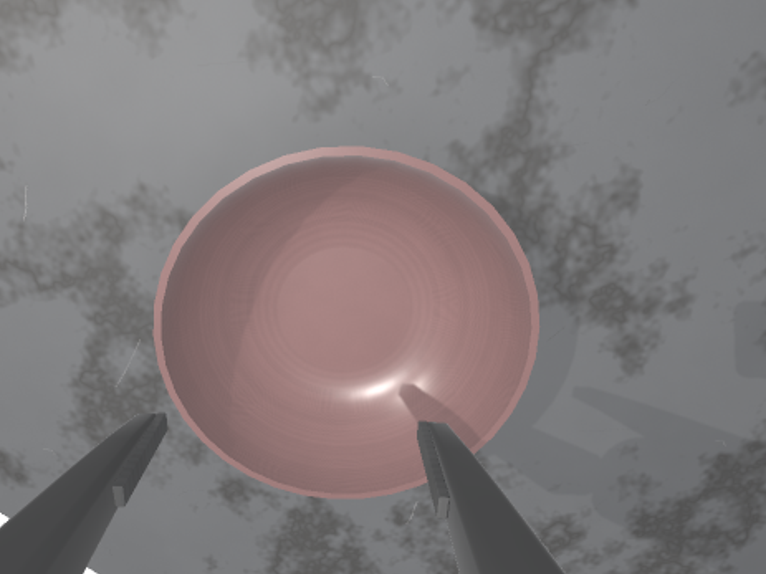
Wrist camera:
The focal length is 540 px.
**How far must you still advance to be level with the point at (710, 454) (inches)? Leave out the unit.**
4.6

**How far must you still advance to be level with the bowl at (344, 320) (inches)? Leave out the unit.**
4.3

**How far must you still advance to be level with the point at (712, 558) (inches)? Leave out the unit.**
4.7

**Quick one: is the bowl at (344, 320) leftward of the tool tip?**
no

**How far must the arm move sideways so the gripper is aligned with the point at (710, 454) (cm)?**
20.3 to the right

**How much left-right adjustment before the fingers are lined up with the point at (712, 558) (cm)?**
22.3 to the right

